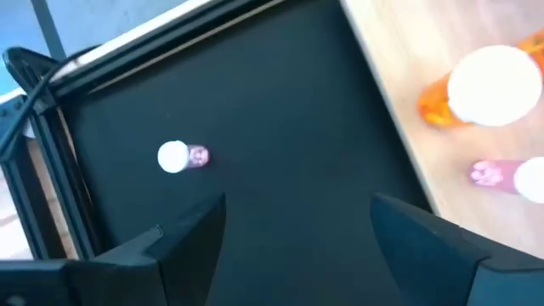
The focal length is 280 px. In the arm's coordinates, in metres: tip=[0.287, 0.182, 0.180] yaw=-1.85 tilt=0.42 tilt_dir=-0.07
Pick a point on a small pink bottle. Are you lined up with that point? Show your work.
Small pink bottle: pixel (181, 156)
Where the gripper would land: (301, 185)
Offset right in the image ≈ -0.101 m
Offset up in the image ≈ 0.027 m
Image right, in the arm's axes = (cos(yaw), sin(yaw)) = (cos(-1.85), sin(-1.85)) = (-0.276, -0.961)
Image up, in the arm's axes = (-sin(yaw), cos(yaw)) = (0.961, -0.276)
Move = offset right · image right + offset up · image up = -0.101 · (-0.276, -0.961) + 0.027 · (0.961, -0.276) = (0.054, 0.090) m
Goal = tip + move = (0.287, 0.182) + (0.054, 0.090) = (0.341, 0.272) m
Length of the move = √(0.054² + 0.090²) = 0.105 m
Lined up (within 0.02 m)? 0.105 ≥ 0.02, so no
